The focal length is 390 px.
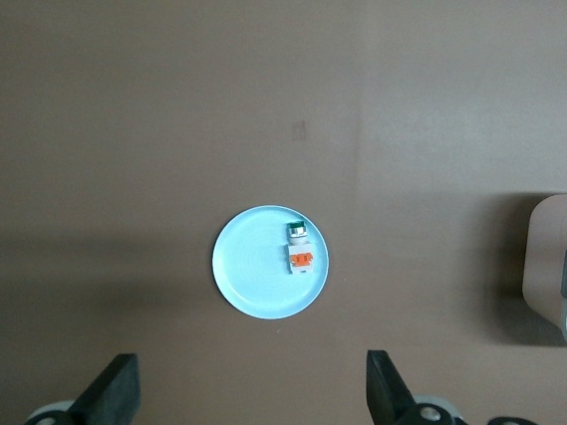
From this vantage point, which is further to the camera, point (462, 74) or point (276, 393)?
point (276, 393)

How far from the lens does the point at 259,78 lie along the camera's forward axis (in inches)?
23.86

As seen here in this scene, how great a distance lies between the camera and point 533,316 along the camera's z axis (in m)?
0.64

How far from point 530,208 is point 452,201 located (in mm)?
128

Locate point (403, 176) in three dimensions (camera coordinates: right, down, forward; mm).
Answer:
(192, -58, 622)

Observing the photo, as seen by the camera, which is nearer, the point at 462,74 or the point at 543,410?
the point at 462,74

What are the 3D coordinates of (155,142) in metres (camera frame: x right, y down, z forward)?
(-0.204, -0.111, 0.614)

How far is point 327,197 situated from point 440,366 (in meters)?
0.35

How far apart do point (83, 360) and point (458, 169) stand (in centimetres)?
70.2

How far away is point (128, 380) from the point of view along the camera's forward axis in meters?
0.14

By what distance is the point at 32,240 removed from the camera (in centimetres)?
62.7

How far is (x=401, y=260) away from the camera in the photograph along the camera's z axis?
2.082ft

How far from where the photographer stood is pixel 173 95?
1.993 feet

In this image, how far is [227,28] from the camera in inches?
23.56

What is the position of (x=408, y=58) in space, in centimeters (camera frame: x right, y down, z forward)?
(19.5, -24.2, 60.5)

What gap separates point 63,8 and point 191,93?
0.24 meters

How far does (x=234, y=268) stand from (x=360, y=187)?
0.793ft

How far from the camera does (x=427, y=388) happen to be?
65.5cm

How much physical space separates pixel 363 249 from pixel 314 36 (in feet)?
1.14

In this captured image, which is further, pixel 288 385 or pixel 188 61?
pixel 288 385

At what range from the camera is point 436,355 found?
65.0 centimetres
